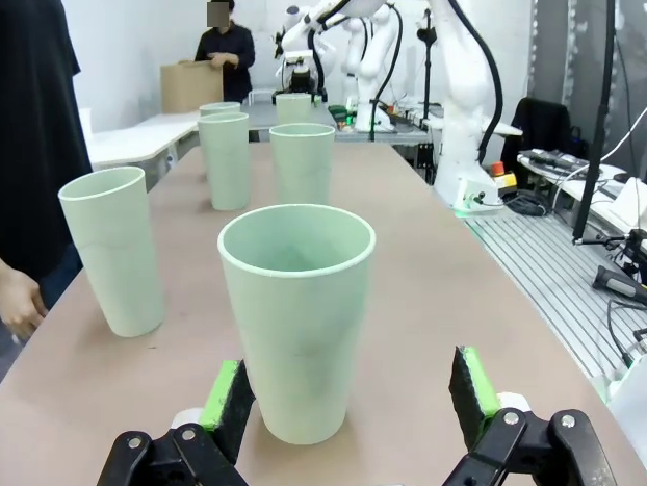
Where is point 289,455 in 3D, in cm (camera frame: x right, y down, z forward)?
(-2.5, 15.7, 25.0)

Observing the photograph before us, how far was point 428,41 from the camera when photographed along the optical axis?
200.5cm

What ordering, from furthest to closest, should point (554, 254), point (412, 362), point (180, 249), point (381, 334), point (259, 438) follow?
1. point (554, 254)
2. point (180, 249)
3. point (381, 334)
4. point (412, 362)
5. point (259, 438)

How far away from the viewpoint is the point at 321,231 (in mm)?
251

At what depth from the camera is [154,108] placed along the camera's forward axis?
9.392 feet

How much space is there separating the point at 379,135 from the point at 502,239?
53.51 inches

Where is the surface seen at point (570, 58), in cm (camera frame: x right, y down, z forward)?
(248.6, -187.0, 291.0)

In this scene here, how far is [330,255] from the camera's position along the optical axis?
0.833ft

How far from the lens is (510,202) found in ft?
3.474

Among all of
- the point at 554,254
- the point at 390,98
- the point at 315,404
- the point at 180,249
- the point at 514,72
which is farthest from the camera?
the point at 514,72

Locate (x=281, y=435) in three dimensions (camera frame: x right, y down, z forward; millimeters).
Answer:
(-32, 144, 257)

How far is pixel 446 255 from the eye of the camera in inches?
20.37

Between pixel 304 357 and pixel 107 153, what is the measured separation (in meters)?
1.259

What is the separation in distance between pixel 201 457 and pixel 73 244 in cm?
70.7

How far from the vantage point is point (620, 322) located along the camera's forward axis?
573 millimetres

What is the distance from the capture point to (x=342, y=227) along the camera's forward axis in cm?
24.1

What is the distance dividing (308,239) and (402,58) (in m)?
3.125

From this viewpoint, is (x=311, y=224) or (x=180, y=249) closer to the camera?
(x=311, y=224)

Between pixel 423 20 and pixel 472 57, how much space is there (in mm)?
1646

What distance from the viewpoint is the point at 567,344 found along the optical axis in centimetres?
53.5

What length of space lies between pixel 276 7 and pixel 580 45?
3.036m

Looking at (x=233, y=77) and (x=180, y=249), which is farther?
(x=233, y=77)

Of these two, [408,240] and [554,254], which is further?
[554,254]
